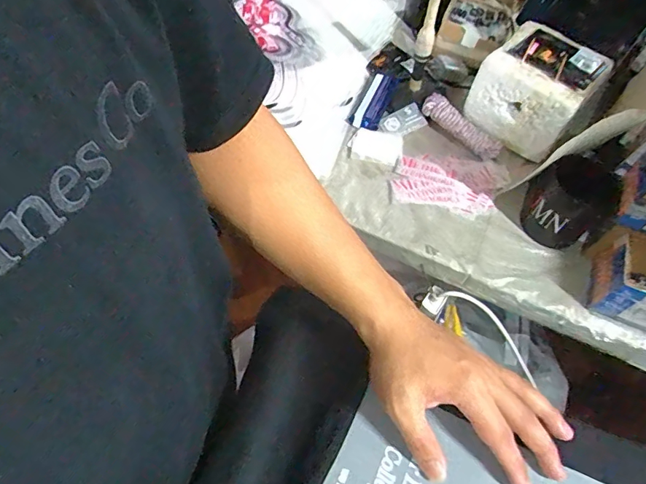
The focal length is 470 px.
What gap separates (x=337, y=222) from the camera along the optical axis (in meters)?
0.366

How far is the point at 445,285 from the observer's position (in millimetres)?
635

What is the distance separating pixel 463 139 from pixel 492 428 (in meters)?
0.480

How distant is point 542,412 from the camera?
0.361m

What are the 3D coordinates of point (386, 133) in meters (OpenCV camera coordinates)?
(0.099, -0.168, 0.723)

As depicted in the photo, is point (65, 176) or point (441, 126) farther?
point (441, 126)

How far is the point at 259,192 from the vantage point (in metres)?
0.345

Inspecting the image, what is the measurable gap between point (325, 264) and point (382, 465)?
0.509 ft

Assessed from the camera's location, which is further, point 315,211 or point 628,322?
point 628,322

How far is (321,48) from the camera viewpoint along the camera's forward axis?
2.697ft

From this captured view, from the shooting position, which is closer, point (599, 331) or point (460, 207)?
point (599, 331)

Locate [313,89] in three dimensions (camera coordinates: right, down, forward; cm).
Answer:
(-1.5, -25.2, 76.9)

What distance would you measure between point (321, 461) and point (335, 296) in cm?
12.3

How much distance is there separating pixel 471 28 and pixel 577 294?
1.628 ft

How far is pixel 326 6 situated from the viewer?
0.879 meters

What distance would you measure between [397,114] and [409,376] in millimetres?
495

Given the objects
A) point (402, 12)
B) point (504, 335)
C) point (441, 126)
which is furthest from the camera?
point (402, 12)

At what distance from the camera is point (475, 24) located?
2.712ft

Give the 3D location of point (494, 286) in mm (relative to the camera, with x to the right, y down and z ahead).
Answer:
(218, 56, 590)

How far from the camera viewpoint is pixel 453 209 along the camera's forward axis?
652 mm

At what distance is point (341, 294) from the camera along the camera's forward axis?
14.30 inches

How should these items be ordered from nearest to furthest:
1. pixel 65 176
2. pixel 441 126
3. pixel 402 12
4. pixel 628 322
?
pixel 65 176
pixel 628 322
pixel 441 126
pixel 402 12

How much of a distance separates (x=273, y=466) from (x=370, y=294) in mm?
146
